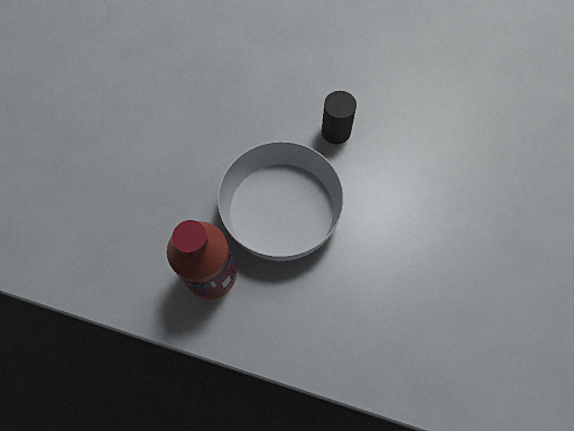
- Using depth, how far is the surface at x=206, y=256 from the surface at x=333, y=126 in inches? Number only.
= 9
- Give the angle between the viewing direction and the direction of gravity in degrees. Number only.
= 22
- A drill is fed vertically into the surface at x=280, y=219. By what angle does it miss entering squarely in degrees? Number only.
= 0
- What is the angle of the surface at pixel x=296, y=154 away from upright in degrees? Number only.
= 11
